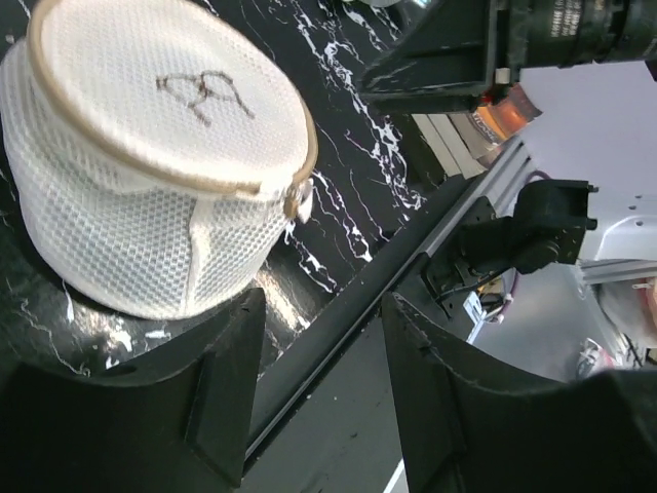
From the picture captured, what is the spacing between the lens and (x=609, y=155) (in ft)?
2.087

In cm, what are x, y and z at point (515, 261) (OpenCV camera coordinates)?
(20.3, 1.2, 43.6)

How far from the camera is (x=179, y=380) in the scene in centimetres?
6.9

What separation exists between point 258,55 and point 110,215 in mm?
155

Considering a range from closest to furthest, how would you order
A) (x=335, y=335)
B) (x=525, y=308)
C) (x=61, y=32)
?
1. (x=61, y=32)
2. (x=335, y=335)
3. (x=525, y=308)

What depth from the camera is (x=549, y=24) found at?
0.756 feet

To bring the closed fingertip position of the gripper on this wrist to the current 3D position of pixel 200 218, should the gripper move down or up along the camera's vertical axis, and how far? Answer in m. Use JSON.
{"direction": "up", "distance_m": 0.038}

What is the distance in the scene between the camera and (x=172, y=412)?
0.064 m

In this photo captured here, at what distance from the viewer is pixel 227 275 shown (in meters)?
0.274

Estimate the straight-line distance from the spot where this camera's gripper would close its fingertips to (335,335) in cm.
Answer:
23.4

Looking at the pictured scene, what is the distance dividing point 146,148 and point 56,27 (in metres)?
0.079

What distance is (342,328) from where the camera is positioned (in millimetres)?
383

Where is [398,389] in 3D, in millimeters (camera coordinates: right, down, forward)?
(21, 43, 122)

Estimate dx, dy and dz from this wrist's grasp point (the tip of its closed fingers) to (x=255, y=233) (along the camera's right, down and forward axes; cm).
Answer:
(-4.7, -3.0, 11.4)

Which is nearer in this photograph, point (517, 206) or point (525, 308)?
point (517, 206)

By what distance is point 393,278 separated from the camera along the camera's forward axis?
441 mm

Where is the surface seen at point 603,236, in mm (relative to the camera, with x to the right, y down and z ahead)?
(270, -13, 392)

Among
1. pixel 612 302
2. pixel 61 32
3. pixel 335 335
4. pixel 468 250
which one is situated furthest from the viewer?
pixel 612 302

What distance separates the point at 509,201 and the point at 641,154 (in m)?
0.208

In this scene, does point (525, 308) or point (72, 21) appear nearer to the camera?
point (72, 21)

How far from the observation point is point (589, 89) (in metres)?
0.591

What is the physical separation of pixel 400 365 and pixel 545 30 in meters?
0.226

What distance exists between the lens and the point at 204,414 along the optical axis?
3.17 inches

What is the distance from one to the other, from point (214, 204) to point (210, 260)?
0.044 meters

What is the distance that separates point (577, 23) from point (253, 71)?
0.661 ft

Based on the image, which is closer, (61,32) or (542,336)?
(61,32)

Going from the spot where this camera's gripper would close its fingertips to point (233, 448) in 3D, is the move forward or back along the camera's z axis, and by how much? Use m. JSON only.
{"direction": "back", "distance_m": 0.044}
